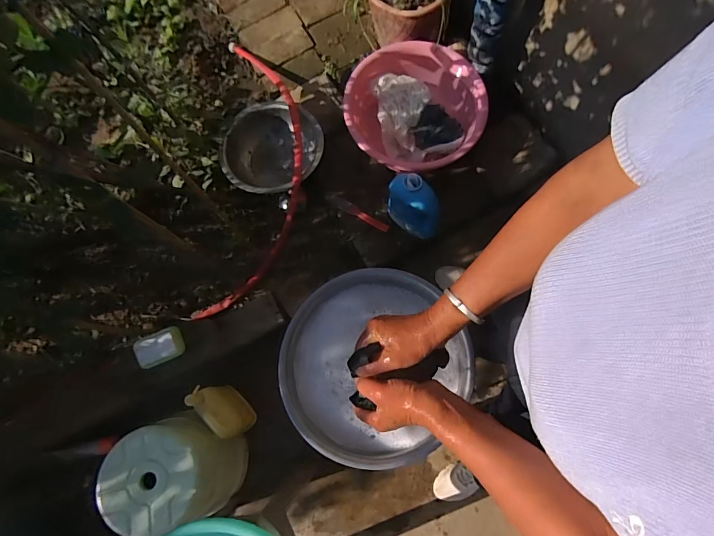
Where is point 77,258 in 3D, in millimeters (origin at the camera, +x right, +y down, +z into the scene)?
(-910, -27, 1412)

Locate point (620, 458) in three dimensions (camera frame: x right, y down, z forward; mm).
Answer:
(151, 109, 216)

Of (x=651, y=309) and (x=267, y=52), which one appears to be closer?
(x=651, y=309)

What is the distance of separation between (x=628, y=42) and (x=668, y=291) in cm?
99.3

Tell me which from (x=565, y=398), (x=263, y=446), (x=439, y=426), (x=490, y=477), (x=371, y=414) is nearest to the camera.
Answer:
(x=565, y=398)

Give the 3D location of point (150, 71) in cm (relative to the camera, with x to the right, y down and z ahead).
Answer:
(-70.6, -67.4, 148.1)

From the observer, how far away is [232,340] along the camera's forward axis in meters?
1.235

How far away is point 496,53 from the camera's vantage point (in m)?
1.195

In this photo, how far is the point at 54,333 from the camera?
3.855 feet

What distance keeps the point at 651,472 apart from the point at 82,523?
4.720 feet

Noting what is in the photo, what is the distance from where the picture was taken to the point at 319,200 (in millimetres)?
1388

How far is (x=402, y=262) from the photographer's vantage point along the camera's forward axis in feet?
4.340

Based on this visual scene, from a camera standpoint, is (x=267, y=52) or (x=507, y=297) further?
(x=267, y=52)

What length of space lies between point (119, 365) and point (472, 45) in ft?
4.577

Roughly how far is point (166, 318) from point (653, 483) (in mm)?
1333

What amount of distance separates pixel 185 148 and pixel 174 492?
3.197ft

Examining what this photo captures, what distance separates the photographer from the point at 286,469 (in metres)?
1.258

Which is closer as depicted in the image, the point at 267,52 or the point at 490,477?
the point at 490,477

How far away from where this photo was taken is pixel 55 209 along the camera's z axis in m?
1.327

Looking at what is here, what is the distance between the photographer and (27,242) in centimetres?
132.6

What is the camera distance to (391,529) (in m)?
1.124

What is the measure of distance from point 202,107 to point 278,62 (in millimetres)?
327

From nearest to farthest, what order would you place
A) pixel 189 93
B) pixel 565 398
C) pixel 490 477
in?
pixel 565 398, pixel 490 477, pixel 189 93
